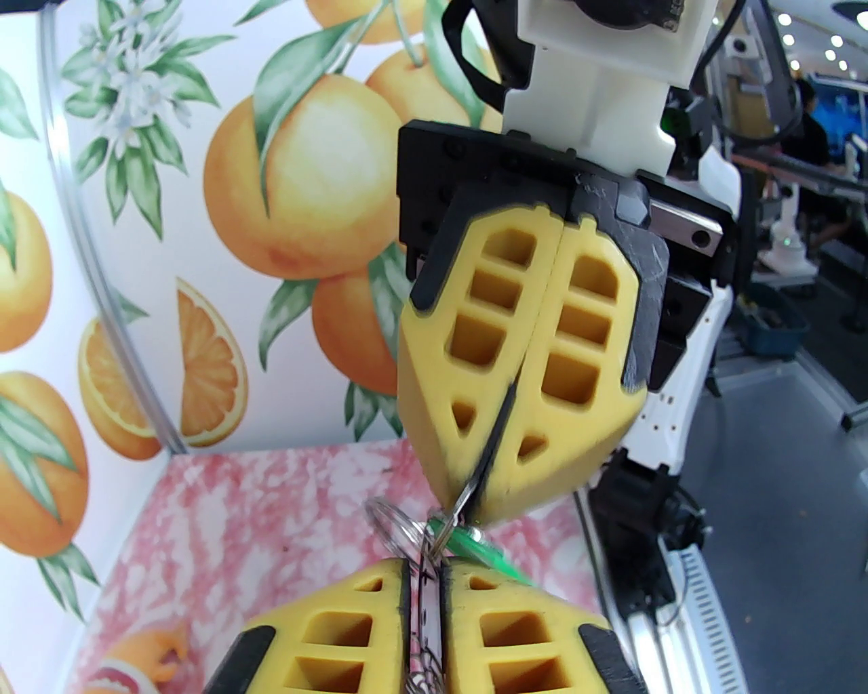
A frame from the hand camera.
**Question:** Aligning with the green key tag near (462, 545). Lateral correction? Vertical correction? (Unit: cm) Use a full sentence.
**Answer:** Relative to where the gripper currently aims, the green key tag near (462, 545) lies 1.3 centimeters right and 0.9 centimeters up.

